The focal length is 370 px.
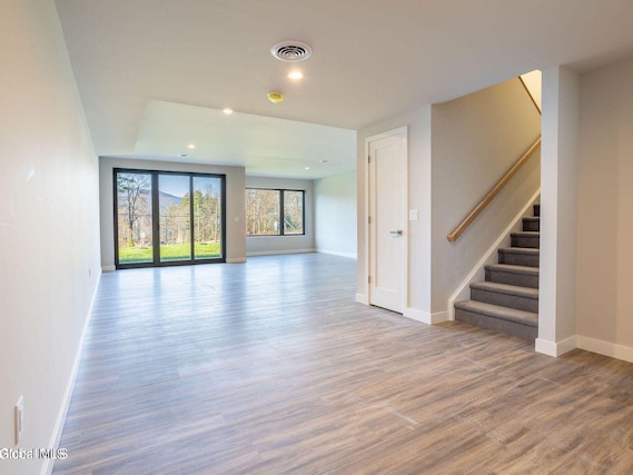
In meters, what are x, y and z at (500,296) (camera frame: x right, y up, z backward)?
(1.89, -0.61, -3.84)

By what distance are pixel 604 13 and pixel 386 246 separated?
282cm

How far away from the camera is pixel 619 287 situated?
2.94 metres

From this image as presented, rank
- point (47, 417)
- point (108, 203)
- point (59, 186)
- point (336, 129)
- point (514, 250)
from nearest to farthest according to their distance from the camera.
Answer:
point (47, 417) → point (59, 186) → point (514, 250) → point (336, 129) → point (108, 203)

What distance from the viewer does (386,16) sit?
2152 millimetres

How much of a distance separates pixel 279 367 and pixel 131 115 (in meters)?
3.26

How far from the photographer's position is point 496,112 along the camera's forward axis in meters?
4.35

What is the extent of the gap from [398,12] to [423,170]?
2.02 m

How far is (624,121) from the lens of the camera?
2891 millimetres

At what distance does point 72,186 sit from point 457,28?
2986 mm

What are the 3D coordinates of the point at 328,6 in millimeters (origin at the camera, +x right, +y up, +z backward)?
(67, 1286, -2052)

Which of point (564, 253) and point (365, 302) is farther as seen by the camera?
point (365, 302)

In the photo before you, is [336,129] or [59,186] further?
[336,129]

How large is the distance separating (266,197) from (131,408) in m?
9.63

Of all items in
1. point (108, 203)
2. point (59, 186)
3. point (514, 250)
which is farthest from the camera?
point (108, 203)

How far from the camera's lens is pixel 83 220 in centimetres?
375

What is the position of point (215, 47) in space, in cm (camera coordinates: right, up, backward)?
(-69, 130, -250)

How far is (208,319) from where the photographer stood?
4.09m

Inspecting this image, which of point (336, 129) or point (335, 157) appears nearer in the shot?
point (336, 129)

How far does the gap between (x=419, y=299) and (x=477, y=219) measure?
1.14 m

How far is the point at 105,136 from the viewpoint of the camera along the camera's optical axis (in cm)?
527

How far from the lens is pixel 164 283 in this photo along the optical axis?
641cm

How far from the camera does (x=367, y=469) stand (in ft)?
5.43
